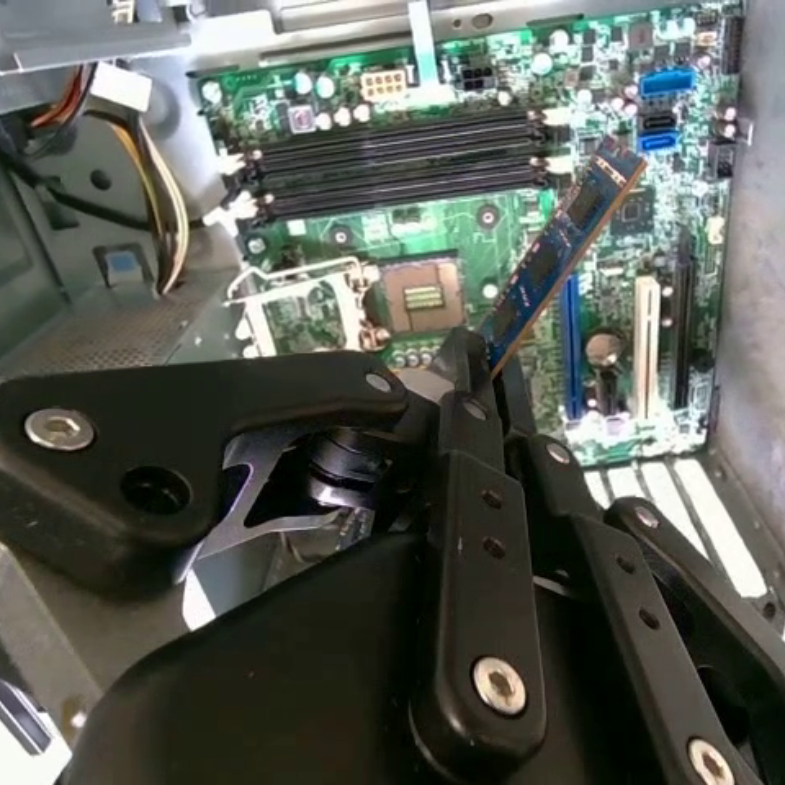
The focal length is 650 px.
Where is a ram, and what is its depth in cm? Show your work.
Position in the image: (560, 262)
Edges: (489, 346), (625, 152)
Size in pixels = √((625 - 489)² + (346 - 152)²) = 237 px
True size ≈ 5.2 cm
Depth = focal length × true size / size in pixels = 650 × 5.2 / 237 = 14.3 cm
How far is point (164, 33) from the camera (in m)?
0.258
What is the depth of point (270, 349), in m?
0.337
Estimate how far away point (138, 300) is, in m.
0.328
